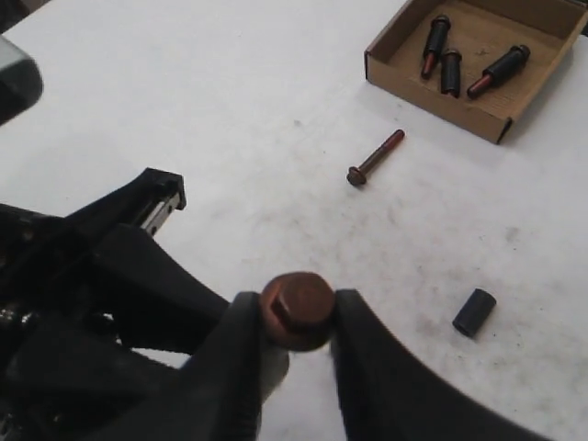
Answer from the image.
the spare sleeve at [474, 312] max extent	3.7 centimeters.
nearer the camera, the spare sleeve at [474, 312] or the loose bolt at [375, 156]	The spare sleeve.
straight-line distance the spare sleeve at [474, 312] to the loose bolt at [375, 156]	15.9 centimeters.
